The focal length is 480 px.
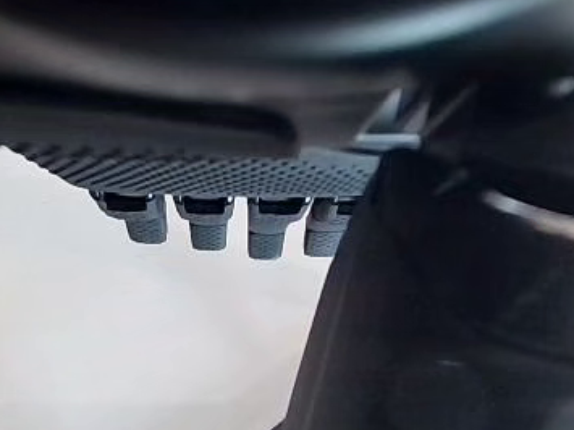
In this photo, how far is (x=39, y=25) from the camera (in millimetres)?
47

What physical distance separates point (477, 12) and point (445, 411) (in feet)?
0.126

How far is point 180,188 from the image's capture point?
7.8 cm

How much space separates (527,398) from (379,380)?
0.015m

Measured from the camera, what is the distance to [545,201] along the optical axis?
0.053 m

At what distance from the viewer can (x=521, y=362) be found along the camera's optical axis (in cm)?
5.0

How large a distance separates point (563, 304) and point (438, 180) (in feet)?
0.057

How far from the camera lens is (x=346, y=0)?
0.047 meters

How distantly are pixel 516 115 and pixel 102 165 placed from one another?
0.169 feet

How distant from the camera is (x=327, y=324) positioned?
61mm

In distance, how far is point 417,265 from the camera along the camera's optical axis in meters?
0.054

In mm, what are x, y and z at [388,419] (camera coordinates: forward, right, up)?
(52, 12, -23)

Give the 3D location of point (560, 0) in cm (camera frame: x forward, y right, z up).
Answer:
(4.8, 2.3, 1.8)

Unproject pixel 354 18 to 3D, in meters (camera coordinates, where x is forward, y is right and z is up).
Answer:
(0.048, 0.006, 0.017)

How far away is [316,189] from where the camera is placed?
2.91 inches

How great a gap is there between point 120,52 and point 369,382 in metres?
0.044

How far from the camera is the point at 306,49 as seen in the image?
50 millimetres

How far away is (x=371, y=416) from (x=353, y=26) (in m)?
0.040
